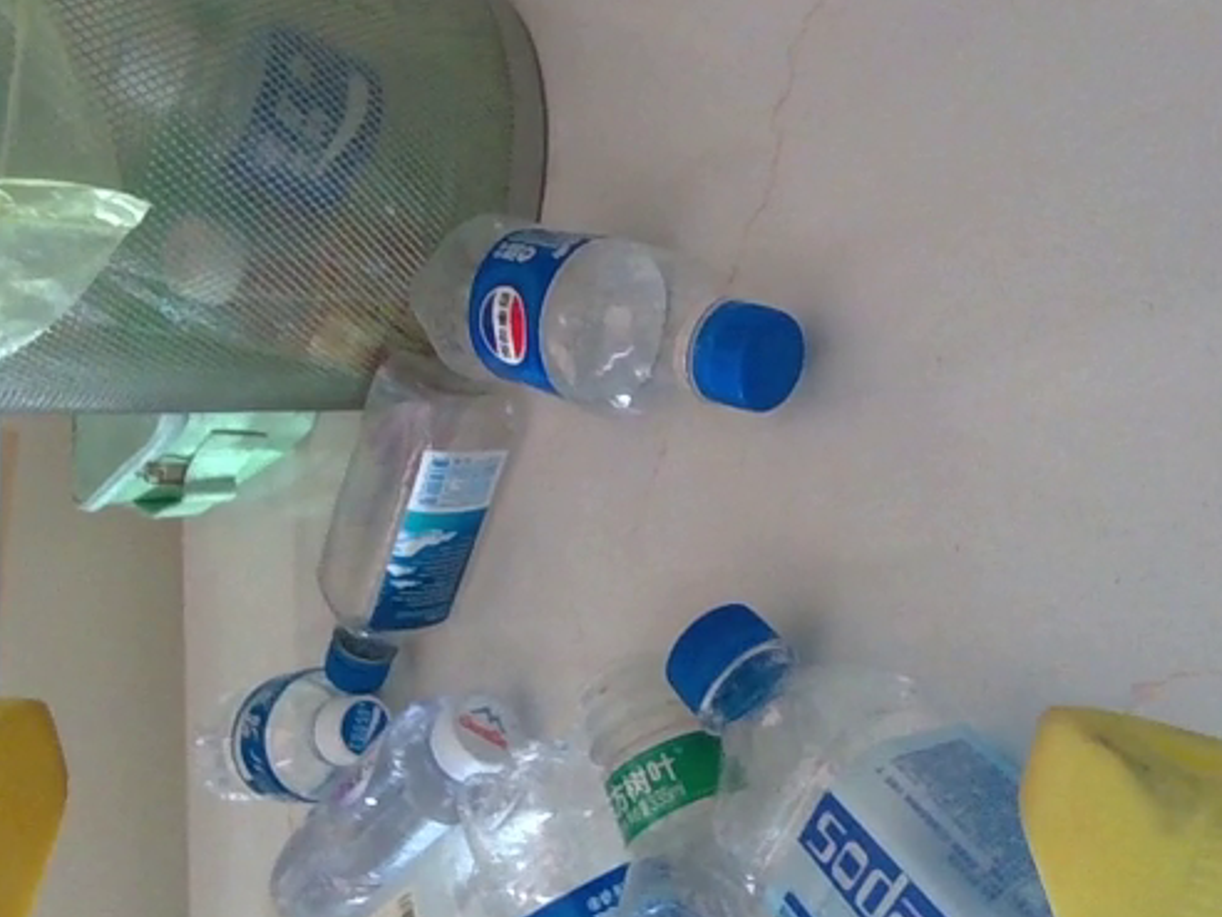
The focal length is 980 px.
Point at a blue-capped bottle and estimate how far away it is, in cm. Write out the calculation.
Location: (597, 321)
Endpoints: (587, 407), (630, 241)
Apparent size = sqrt((630 - 587)**2 + (407 - 241)**2) = 171 px
Actual size ~ 5.4 cm
Depth = focal length * actual size / apparent size = 980 * 5.4 / 171 = 30.9 cm
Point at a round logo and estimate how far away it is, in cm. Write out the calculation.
Location: (502, 316)
Endpoints: (504, 287), (504, 361)
Apparent size = 361 - 287 = 74 px
Actual size ~ 2.5 cm
Depth = focal length * actual size / apparent size = 980 * 2.5 / 74 = 33.1 cm
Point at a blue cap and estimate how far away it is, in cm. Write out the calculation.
Location: (746, 359)
Endpoints: (695, 342), (801, 369)
Apparent size = sqrt((801 - 695)**2 + (369 - 342)**2) = 109 px
Actual size ~ 3.2 cm
Depth = focal length * actual size / apparent size = 980 * 3.2 / 109 = 28.8 cm
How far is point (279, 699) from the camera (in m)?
0.464
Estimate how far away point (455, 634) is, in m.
0.443
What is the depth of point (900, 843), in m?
0.200
